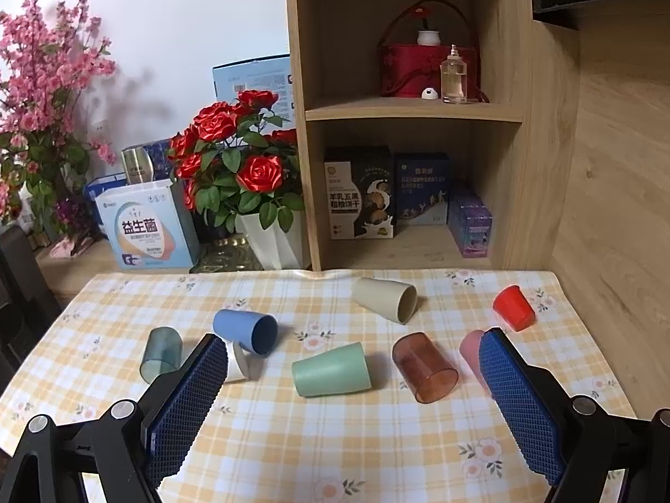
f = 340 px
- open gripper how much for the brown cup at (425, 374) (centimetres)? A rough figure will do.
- 6 centimeters
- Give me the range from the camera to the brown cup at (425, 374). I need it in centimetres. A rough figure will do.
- 43 centimeters
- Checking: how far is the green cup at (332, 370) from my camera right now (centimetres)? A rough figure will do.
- 45 centimeters
